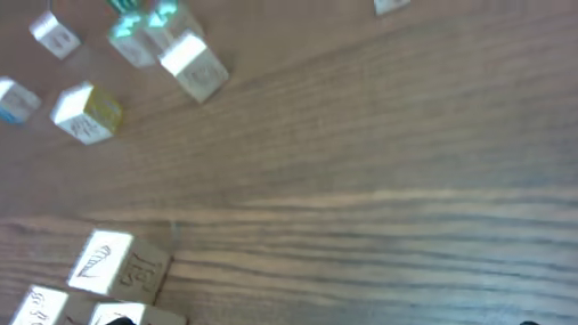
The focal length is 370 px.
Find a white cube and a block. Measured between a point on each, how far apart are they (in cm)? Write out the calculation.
White cube: at (161, 324), depth ≈ 16.8 cm
Block: at (121, 268), depth ≈ 18.1 cm
Gap in the image plane ≈ 3.5 cm
Depth gap = 18.1 - 16.8 = 1.3 cm
Distance = √(gap in the image plane² + depth gap²) = √(3.5² + 1.3²) = 3.7 cm
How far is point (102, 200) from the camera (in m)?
0.26
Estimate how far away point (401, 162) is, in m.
0.18
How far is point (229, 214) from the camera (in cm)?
20.9
